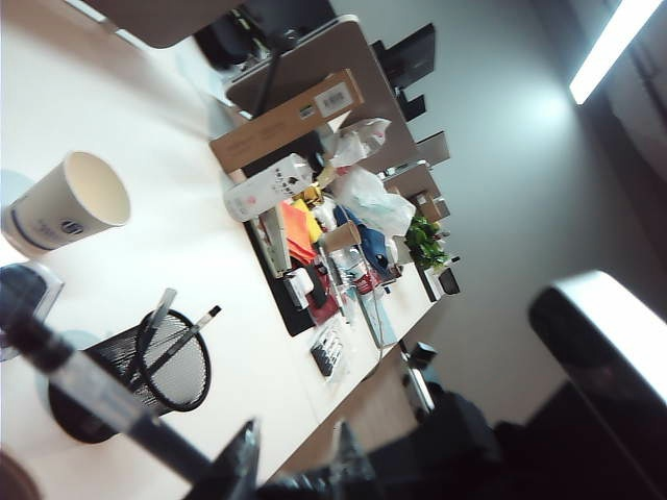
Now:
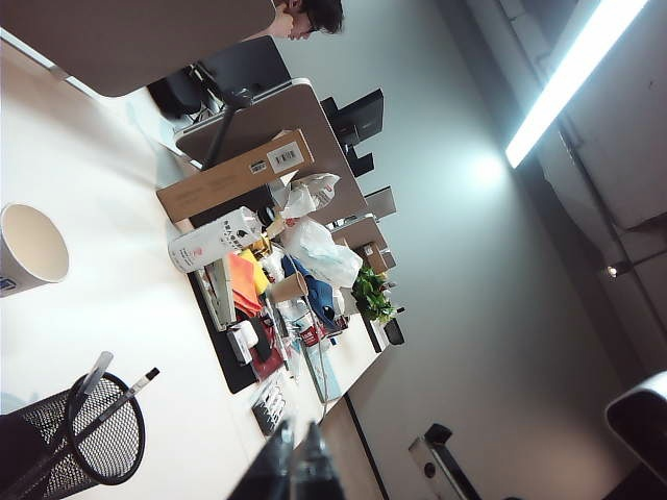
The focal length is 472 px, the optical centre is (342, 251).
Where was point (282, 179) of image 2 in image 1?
[331, 125]
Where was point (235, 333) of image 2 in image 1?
[291, 280]
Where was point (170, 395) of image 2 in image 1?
[233, 336]
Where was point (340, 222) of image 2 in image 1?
[391, 171]
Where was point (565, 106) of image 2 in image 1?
[637, 33]
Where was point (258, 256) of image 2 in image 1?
[311, 206]
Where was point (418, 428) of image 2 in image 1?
[475, 376]
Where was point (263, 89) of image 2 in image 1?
[309, 31]
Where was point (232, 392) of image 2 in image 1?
[291, 335]
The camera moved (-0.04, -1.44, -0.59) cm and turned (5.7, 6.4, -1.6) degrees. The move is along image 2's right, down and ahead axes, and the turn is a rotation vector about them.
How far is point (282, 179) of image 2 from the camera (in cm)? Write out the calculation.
In image 1: (331, 125)
Lens distortion: small
Without the rotation = (331, 125) rotated by (-5.7, -6.4, 1.6) degrees = (282, 172)
Shift in y = 172 - 179 = -7 px, too small to triangulate
Depth by eye ≈ 117.0 cm
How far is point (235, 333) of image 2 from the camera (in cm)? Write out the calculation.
In image 1: (291, 280)
Lens distortion: small
Without the rotation = (291, 280) rotated by (-5.7, -6.4, 1.6) degrees = (234, 326)
Shift in y = 326 - 333 = -7 px, too small to triangulate
Depth by eye ≈ 92.2 cm
